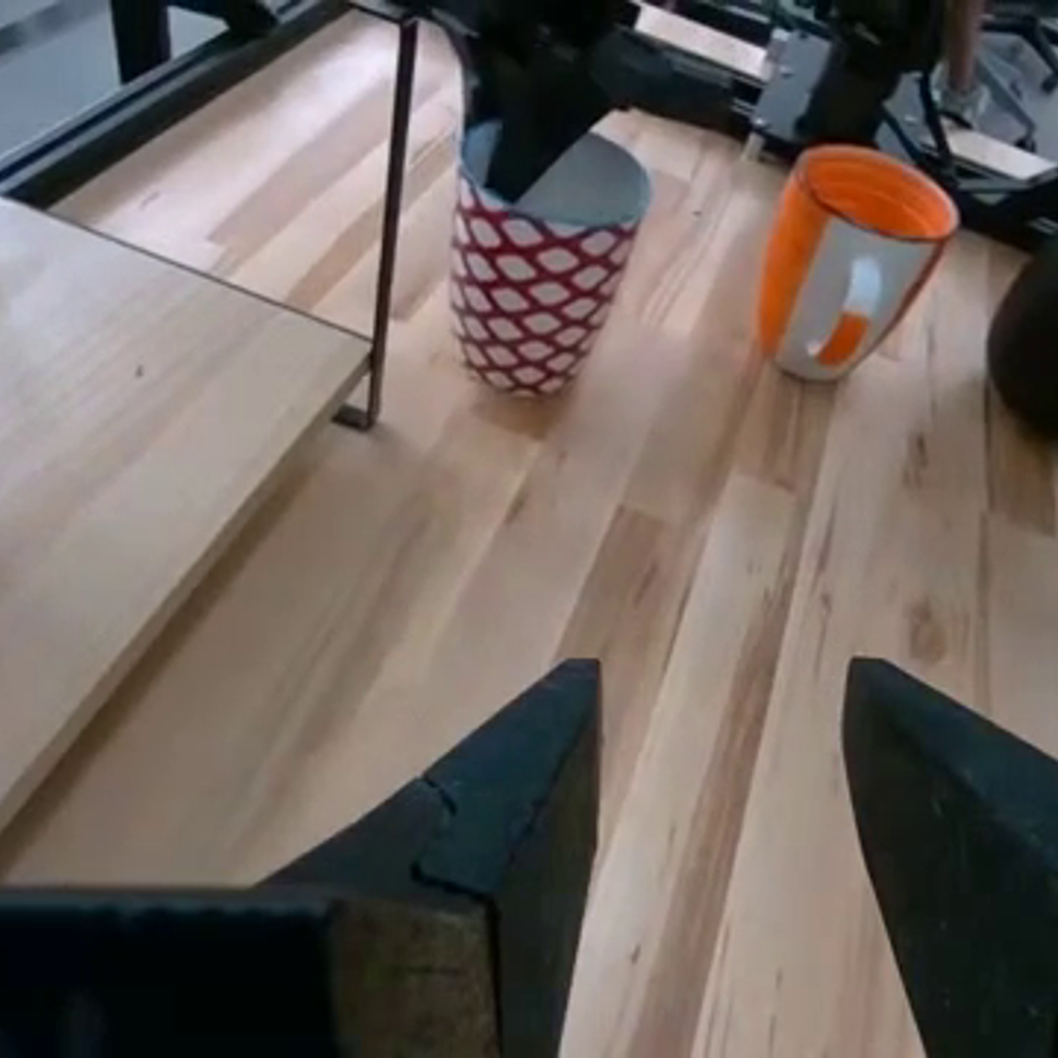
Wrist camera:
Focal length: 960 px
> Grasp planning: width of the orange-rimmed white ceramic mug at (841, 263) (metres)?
Roughly 0.077 metres.
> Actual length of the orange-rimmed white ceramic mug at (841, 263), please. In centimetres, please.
Roughly 12.1 centimetres.
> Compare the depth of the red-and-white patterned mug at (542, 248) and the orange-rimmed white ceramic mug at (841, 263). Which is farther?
The orange-rimmed white ceramic mug.
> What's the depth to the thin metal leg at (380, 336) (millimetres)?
Roughly 389 millimetres.
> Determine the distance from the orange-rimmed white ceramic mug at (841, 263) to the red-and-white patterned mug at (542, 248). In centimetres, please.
Roughly 15.2 centimetres.
